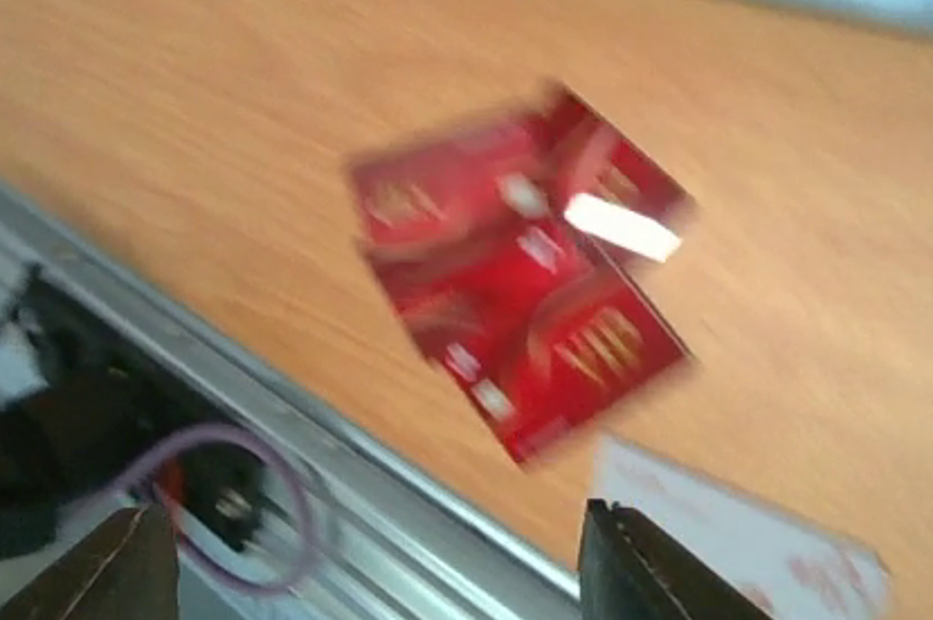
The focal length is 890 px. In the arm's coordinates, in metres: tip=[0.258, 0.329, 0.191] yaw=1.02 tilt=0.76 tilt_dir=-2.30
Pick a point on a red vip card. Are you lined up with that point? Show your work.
Red vip card: at (594, 342)
Where the gripper would land if lowered vertically: (862, 210)
Offset right in the picture ~ -0.068 m
Offset up in the picture ~ -0.057 m
Picture right, in the arm's axes = (cos(yaw), sin(yaw)) = (cos(1.02), sin(1.02)) = (0.523, 0.852)
Picture up, in the arm's axes = (-sin(yaw), cos(yaw)) = (-0.852, 0.523)
Move = offset right * picture right + offset up * picture up = -0.068 * (0.523, 0.852) + (-0.057) * (-0.852, 0.523) = (0.013, -0.088) m
New position = tip + move = (0.258, 0.329) + (0.013, -0.088) = (0.271, 0.241) m
Length of the move = sqrt(0.013**2 + (-0.088)**2) = 0.089 m
Lined up (within 0.02 m)? 0.089 >= 0.02, so no
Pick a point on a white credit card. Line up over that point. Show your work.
White credit card: at (819, 582)
Where the gripper would land if lowered vertically: (862, 210)
Offset right in the picture ~ 0.006 m, after correcting for the viewing angle (in raw pixels, the point is left of the landing spot)
Offset up in the picture ~ -0.111 m
Picture right, in the arm's axes = (cos(yaw), sin(yaw)) = (cos(1.02), sin(1.02)) = (0.523, 0.852)
Picture up, in the arm's axes = (-sin(yaw), cos(yaw)) = (-0.852, 0.523)
Move = offset right * picture right + offset up * picture up = 0.006 * (0.523, 0.852) + (-0.111) * (-0.852, 0.523) = (0.098, -0.053) m
New position = tip + move = (0.258, 0.329) + (0.098, -0.053) = (0.356, 0.276) m
Length of the move = sqrt(0.098**2 + (-0.053)**2) = 0.111 m
Lined up before moving (within 0.02 m)? 0.111 >= 0.02, so no
